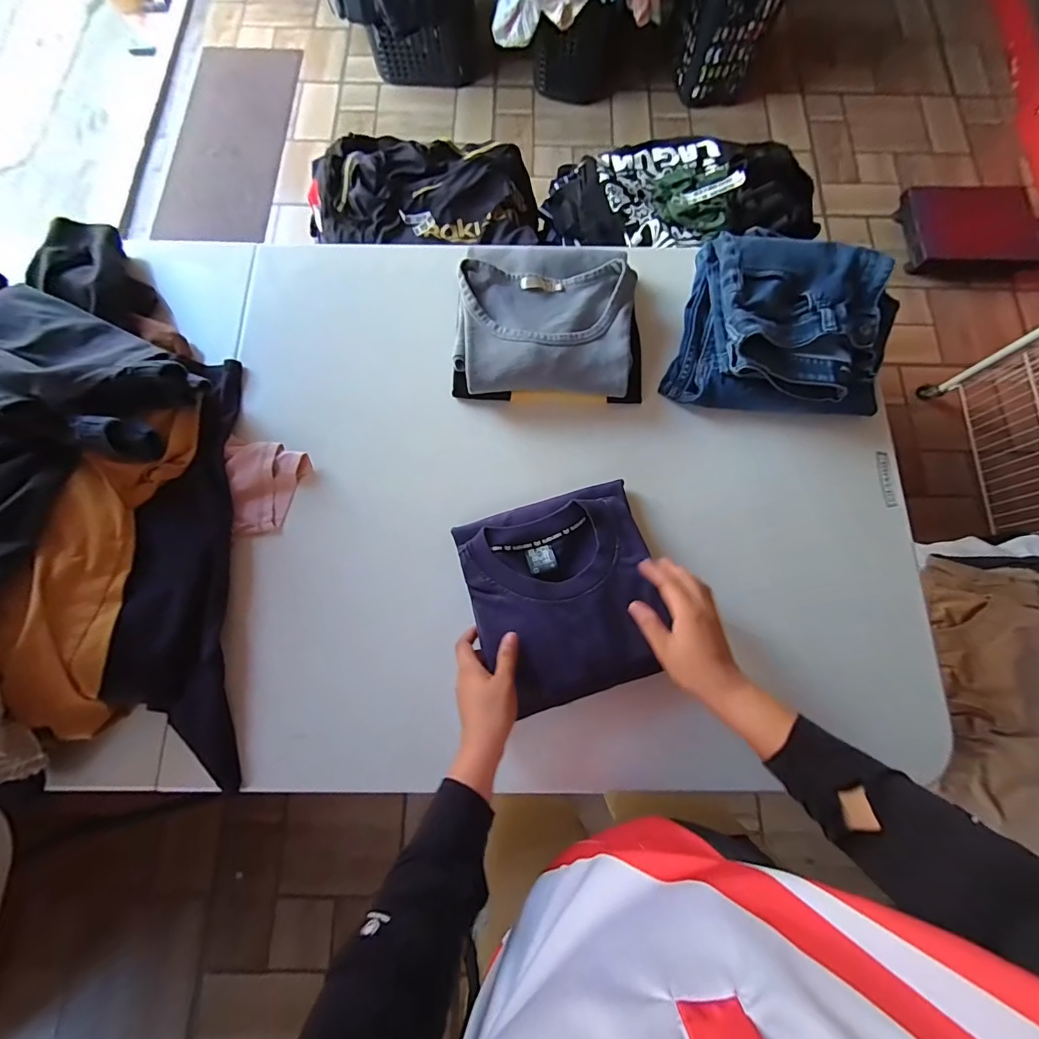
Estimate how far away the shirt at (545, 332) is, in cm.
59.9
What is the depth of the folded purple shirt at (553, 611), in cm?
52.1
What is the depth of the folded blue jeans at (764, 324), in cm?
59.2
